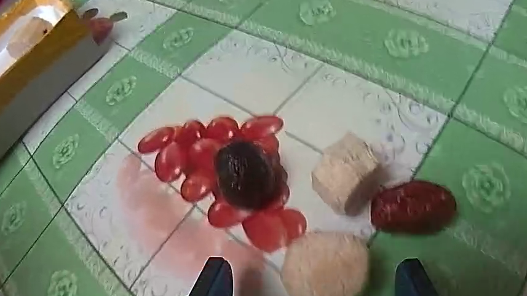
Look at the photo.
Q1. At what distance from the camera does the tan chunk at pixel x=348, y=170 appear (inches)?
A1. 4.9 inches.

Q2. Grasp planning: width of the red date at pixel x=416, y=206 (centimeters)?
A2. 1.8 centimeters.

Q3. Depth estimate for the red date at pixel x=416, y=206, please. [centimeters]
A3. 12.4 centimeters.

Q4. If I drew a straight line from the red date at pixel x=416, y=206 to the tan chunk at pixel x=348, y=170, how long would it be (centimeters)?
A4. 2.6 centimeters.

